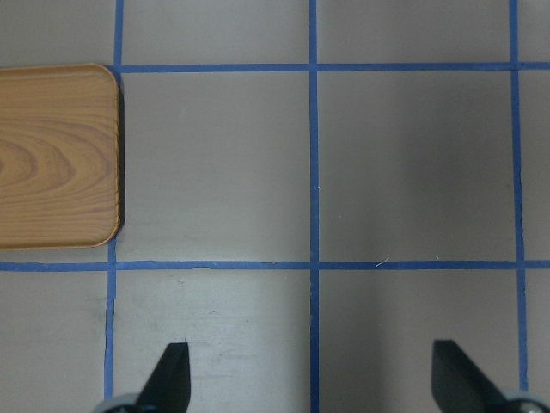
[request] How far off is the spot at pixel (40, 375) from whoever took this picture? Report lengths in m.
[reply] I'd say 0.468 m.
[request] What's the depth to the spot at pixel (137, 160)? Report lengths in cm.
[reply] Roughly 48.4 cm.
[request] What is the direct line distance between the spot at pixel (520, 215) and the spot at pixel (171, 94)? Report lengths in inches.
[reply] That's roughly 17.5 in.
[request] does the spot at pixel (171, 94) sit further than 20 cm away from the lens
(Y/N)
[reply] Y
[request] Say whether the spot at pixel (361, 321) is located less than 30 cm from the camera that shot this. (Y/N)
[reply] N
